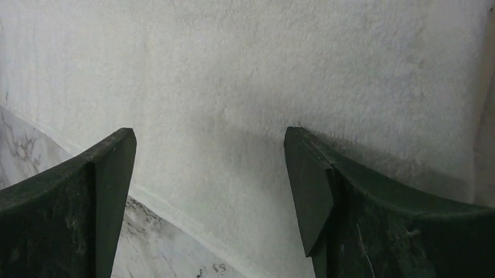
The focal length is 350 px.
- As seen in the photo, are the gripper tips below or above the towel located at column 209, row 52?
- below
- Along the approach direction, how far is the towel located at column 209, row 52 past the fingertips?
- 0.046 meters
